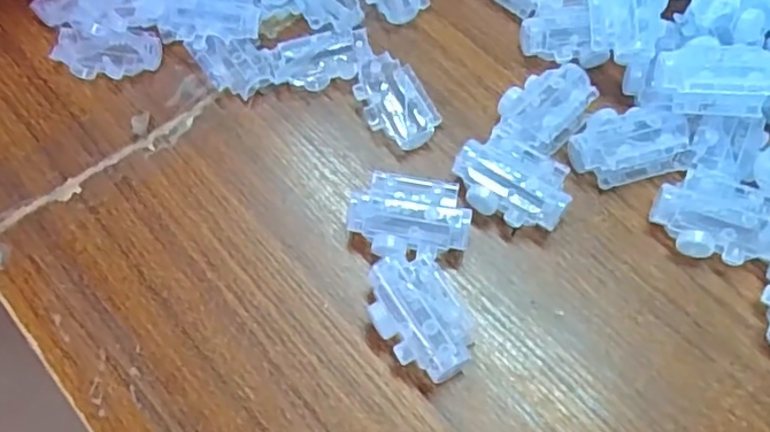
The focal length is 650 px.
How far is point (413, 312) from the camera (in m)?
0.334
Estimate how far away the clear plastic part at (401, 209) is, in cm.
37.3
